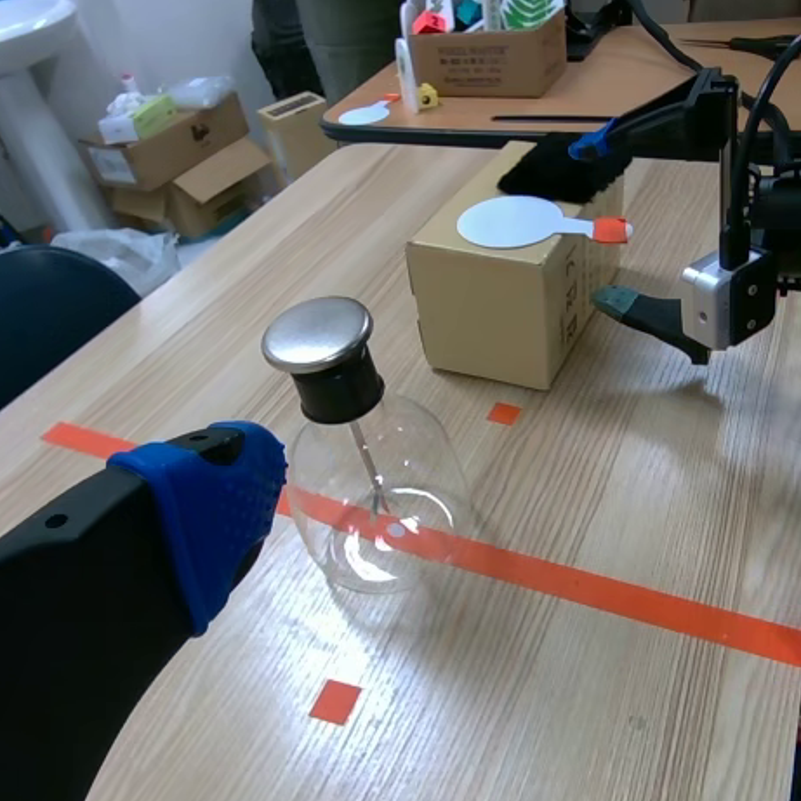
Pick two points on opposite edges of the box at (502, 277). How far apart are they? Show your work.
Real span ≈ 13.5 cm
Opposite edges: (438, 210), (570, 348)
Span in the image = √((570 − 438)² + (348 − 210)²) = 191 px
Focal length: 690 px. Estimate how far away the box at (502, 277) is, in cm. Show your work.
Distance from the camera = focal length × real span ÷ span in the image = 690 × 13.5 ÷ 191 = 48.8 cm
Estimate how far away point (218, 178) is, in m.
2.17
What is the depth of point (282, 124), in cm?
190.4
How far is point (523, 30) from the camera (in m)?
0.86
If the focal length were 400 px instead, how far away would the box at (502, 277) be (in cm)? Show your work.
Distance from the camera = focal length × real span ÷ span in the image = 400 × 13.5 ÷ 191 = 28.3 cm
